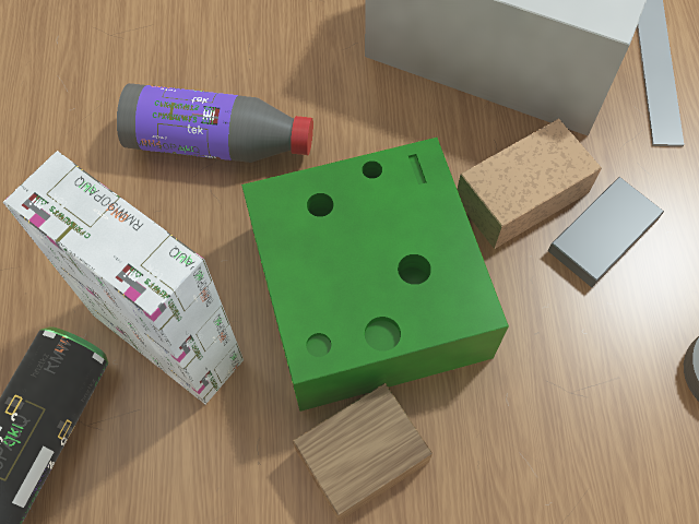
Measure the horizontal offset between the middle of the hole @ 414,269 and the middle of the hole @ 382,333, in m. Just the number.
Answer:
0.05
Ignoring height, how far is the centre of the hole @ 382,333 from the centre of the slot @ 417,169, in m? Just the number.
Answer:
0.13
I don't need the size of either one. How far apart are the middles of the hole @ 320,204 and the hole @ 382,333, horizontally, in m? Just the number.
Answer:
0.11
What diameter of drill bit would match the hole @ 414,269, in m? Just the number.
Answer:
0.02
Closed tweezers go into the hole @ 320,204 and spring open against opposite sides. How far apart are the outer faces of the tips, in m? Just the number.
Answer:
0.02
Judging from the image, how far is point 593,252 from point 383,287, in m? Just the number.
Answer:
0.18
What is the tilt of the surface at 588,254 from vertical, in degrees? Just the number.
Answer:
90
